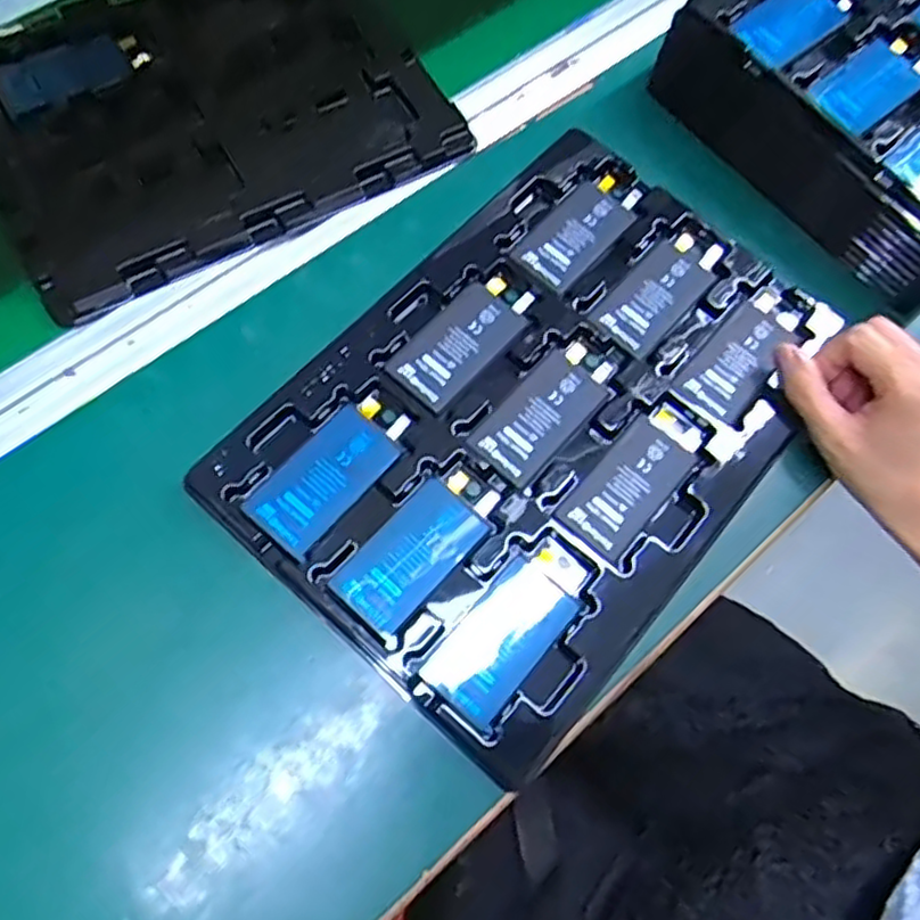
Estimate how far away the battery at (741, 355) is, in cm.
45.3
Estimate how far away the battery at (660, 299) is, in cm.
47.6
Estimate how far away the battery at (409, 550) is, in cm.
40.9
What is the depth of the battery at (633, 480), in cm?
43.0
